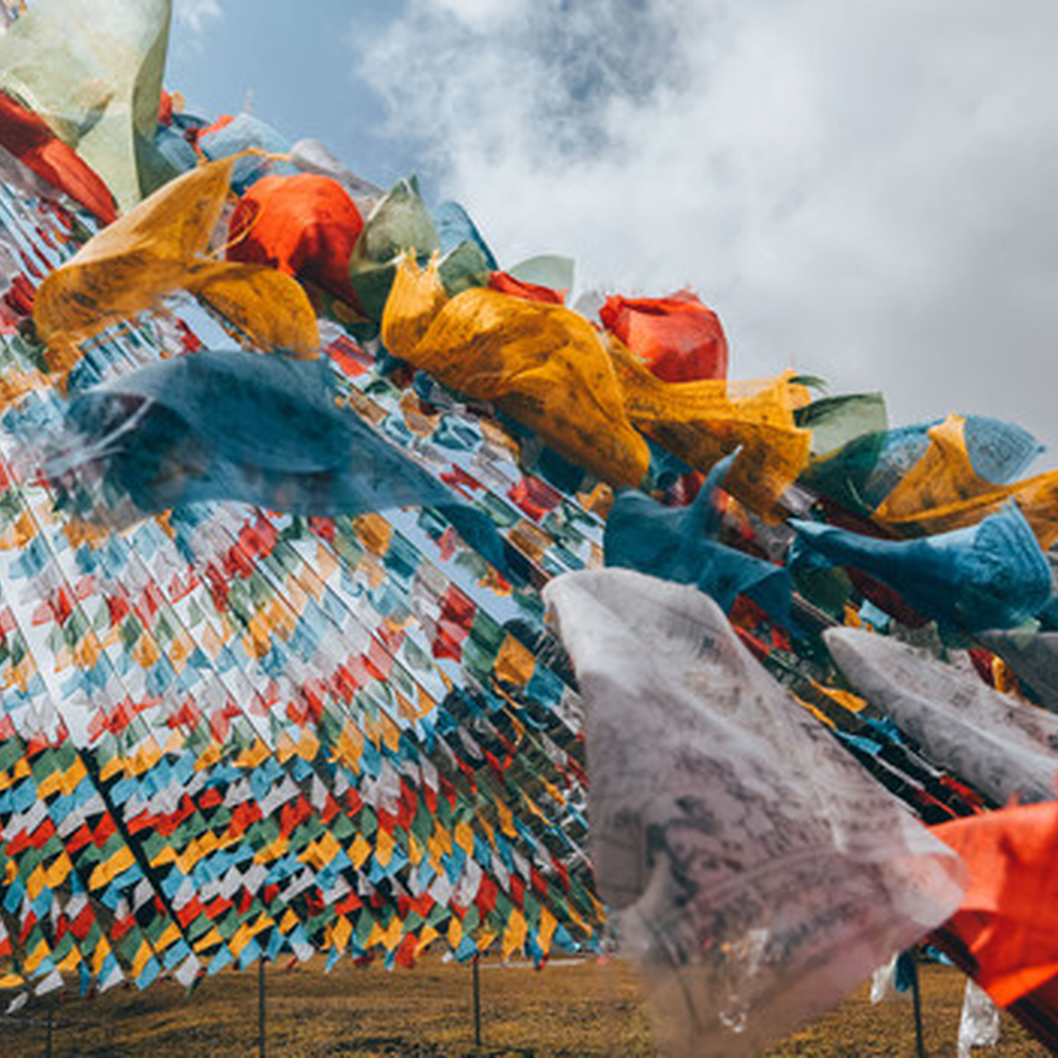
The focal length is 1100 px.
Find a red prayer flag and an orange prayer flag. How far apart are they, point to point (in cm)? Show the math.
Red prayer flag: pixel (299, 230), depth ≈ 140.9 cm
Orange prayer flag: pixel (978, 495), depth ≈ 138.5 cm
Offset across the image ≈ 92.0 cm
Depth offset = 140.9 - 138.5 = 2.4 cm
Distance = √(offset across the image² + depth offset²) = √(92.0² + 2.4²) = 92.0 cm
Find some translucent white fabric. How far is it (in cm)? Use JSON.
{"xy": [975, 724], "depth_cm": 111.6}
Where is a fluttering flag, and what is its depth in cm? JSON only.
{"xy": [248, 447], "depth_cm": 107.9}
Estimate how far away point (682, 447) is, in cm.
138.7
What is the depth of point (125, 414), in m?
1.019
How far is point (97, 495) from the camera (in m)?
1.026
